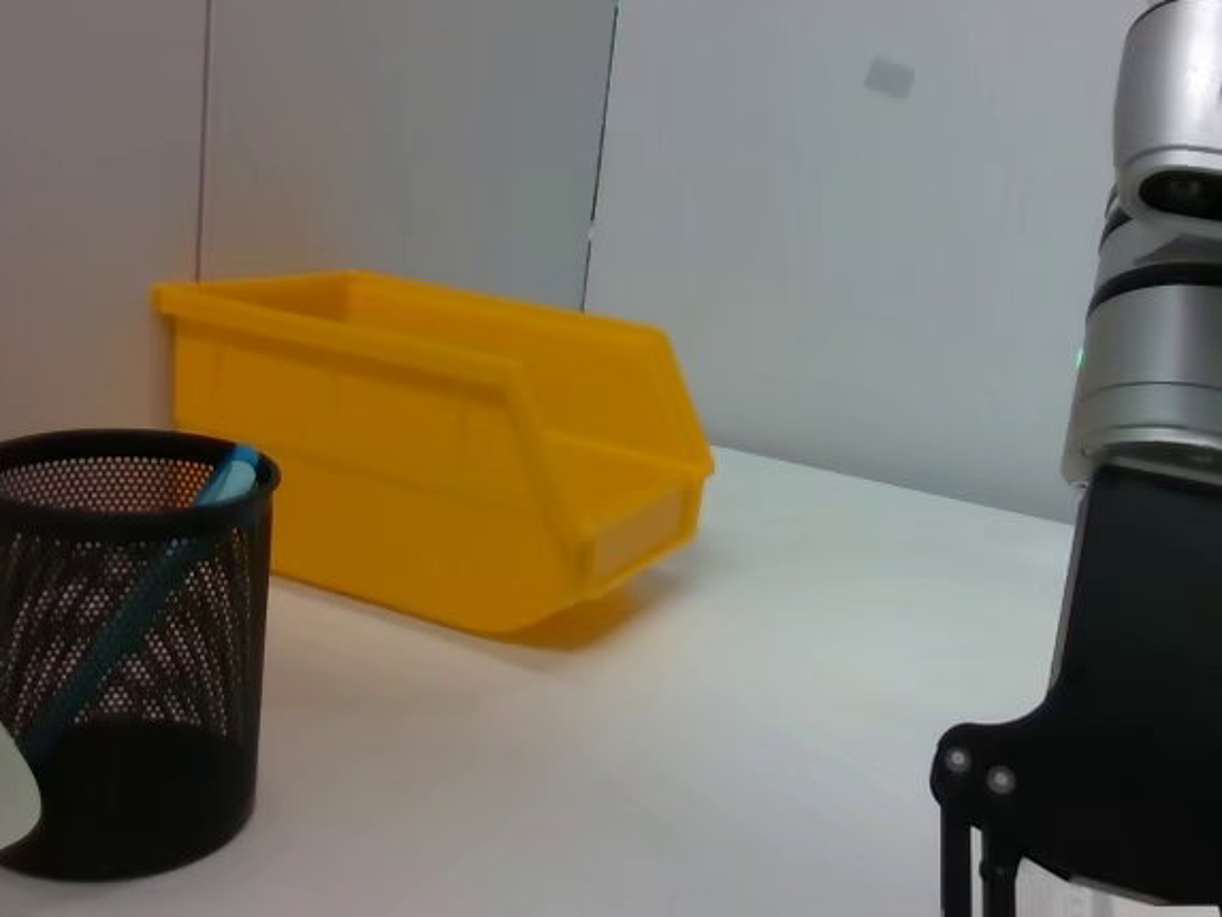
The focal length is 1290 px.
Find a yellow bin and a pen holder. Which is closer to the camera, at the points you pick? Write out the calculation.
Yellow bin: at (493, 457), depth ≈ 50.3 cm
Pen holder: at (118, 598), depth ≈ 33.2 cm
Compare the depths: 33.2 < 50.3
Closer to the camera: pen holder
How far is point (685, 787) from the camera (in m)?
0.44
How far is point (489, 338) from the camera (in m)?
0.64
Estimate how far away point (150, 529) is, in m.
0.33
